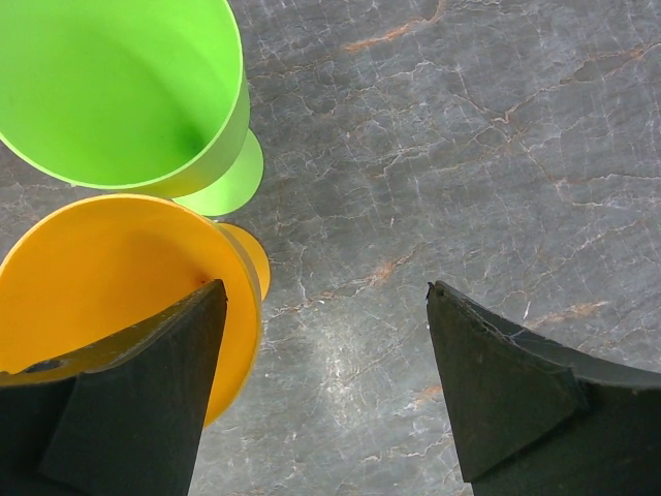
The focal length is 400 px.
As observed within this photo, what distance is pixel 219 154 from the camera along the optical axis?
0.464 ft

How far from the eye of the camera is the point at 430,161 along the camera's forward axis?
1.001ft

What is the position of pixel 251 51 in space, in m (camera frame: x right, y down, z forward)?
(-0.057, -0.144, 0.291)

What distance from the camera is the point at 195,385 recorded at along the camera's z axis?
0.378 ft

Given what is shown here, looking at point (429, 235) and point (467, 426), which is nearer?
point (467, 426)

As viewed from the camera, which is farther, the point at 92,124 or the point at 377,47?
the point at 377,47

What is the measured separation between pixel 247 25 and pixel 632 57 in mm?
305

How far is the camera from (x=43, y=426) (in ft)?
0.180

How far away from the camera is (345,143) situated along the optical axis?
29.9cm

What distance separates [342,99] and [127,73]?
156mm

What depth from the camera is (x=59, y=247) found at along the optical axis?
0.139m

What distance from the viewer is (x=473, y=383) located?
10.3 cm

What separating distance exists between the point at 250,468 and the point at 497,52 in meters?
0.366

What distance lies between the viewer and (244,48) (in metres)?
0.291

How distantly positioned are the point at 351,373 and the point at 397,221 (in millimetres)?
118

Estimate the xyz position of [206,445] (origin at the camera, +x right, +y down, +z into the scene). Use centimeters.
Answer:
(-9.0, 14.3, 29.1)

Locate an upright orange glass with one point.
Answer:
(114, 278)

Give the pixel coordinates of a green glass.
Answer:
(114,84)
